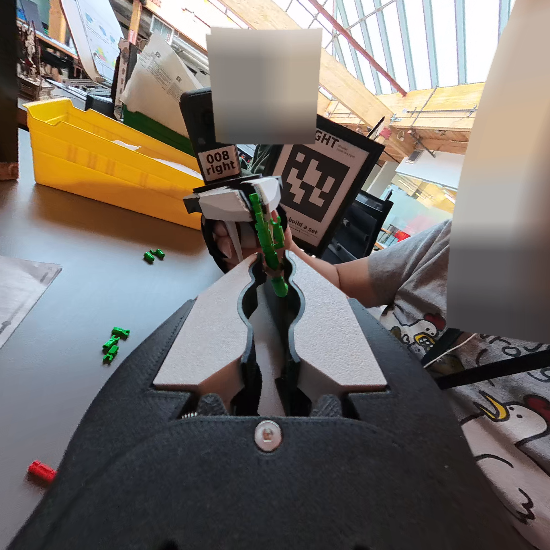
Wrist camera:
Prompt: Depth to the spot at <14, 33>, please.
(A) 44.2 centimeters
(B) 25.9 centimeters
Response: B

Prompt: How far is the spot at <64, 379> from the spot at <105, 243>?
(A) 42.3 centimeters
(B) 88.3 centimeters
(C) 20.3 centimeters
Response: C

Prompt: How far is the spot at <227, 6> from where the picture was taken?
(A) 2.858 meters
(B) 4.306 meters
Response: B

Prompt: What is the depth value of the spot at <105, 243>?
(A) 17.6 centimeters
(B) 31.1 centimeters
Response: B

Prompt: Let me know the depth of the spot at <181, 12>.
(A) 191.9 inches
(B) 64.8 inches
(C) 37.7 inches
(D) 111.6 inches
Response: A

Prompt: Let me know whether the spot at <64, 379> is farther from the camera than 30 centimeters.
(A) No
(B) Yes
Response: A

